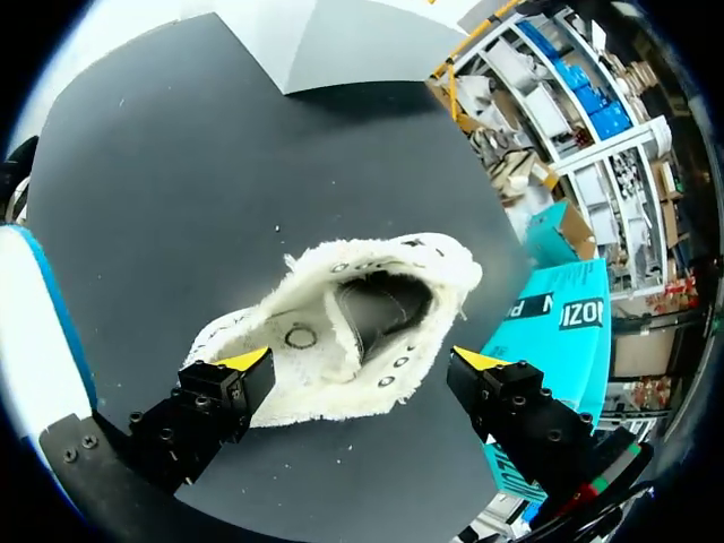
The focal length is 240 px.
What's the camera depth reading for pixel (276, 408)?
Around 13 cm.
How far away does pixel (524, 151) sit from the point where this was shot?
Looks like 115 cm.
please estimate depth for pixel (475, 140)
Depth: 136 cm.
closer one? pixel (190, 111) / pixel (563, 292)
The nearer one is pixel (190, 111).
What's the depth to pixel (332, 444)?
It's about 18 cm away.
